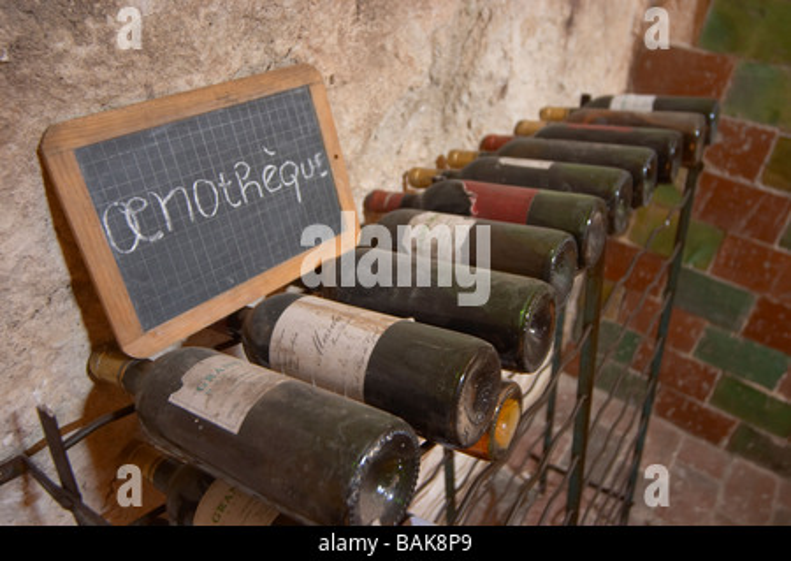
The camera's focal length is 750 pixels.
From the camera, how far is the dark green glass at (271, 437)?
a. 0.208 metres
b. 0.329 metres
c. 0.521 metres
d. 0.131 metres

c

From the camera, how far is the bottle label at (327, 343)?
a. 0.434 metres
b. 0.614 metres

b

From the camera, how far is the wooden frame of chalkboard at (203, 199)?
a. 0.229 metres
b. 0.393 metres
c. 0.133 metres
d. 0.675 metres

d

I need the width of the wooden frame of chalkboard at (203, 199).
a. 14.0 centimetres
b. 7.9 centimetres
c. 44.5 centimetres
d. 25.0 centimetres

d

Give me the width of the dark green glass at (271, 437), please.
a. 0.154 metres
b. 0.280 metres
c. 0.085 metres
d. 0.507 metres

c

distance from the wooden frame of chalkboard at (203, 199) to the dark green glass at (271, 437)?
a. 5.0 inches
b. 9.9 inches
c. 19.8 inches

b

